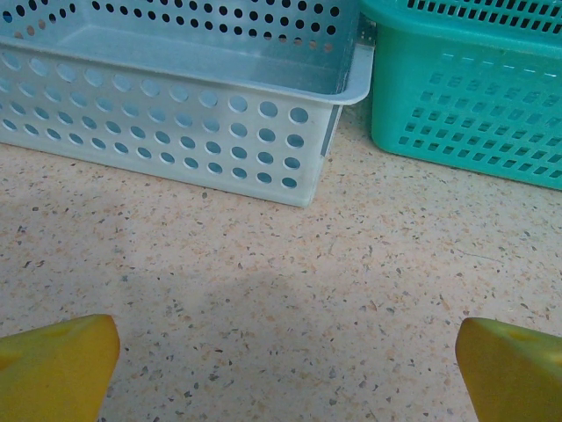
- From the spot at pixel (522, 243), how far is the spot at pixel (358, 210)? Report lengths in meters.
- 0.106 meters.
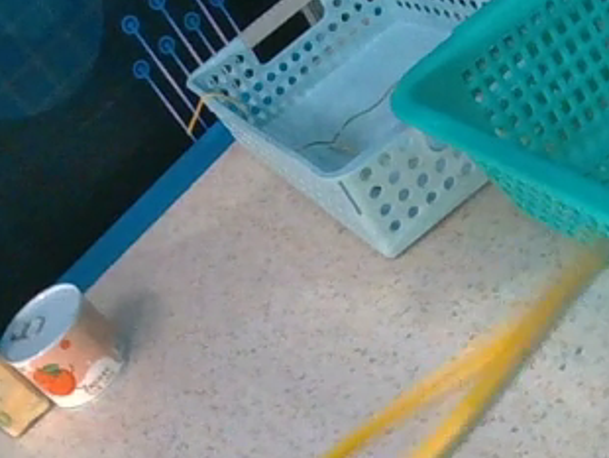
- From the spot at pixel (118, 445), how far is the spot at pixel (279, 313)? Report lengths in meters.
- 0.142 meters.
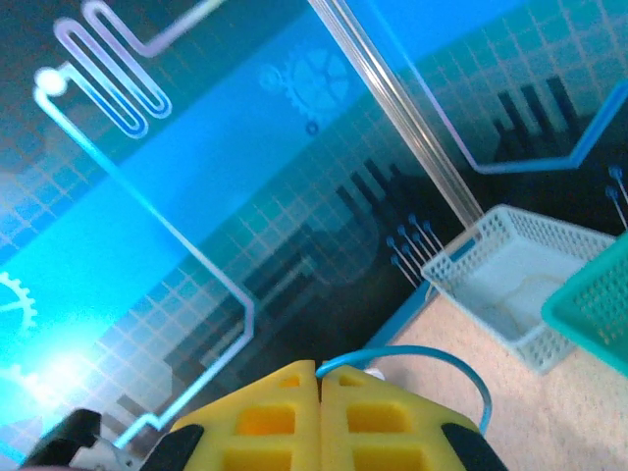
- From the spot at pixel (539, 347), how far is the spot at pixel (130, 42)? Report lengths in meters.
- 0.778 meters.
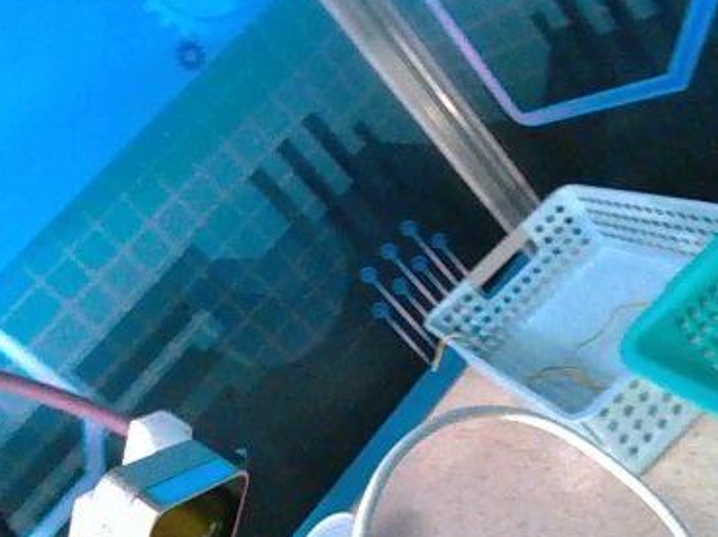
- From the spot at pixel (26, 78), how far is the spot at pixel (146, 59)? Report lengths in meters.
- 0.113 meters.
